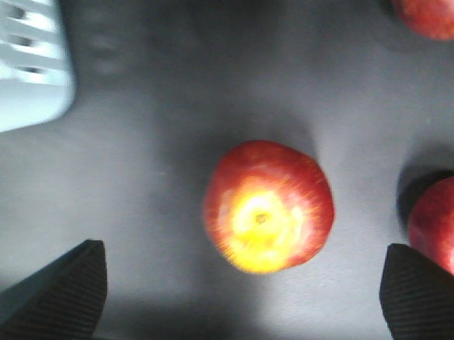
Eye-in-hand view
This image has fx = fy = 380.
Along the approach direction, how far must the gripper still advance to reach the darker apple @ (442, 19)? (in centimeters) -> 11.6 centimeters.
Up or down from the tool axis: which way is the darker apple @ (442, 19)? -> Up.
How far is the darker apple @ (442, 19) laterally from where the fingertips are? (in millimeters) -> Right by 103 millimeters.
